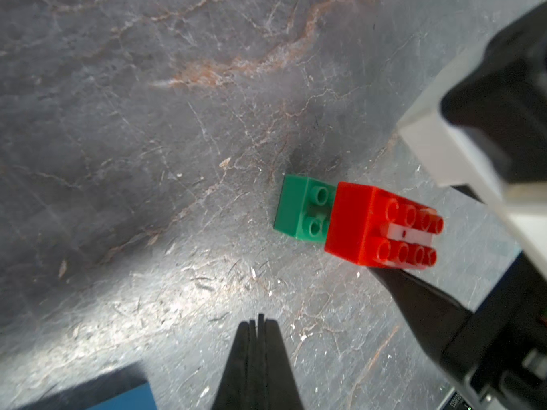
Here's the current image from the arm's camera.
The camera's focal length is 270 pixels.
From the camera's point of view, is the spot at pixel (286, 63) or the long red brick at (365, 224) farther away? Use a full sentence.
Between the long red brick at (365, 224) and the spot at pixel (286, 63), the more distant from the lens is the spot at pixel (286, 63).
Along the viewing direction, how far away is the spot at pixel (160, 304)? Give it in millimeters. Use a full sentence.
The spot at pixel (160, 304) has a depth from the camera of 123 mm.
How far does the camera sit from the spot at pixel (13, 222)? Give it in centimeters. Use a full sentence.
The spot at pixel (13, 222) lies at roughly 8.5 cm from the camera.
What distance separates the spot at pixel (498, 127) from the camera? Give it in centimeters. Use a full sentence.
Looking through the camera, the spot at pixel (498, 127) is about 6.6 cm away.
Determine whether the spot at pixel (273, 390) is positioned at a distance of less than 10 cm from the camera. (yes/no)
yes
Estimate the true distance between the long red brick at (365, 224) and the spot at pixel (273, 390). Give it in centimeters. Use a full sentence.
The long red brick at (365, 224) and the spot at pixel (273, 390) sit about 7.4 cm from each other.
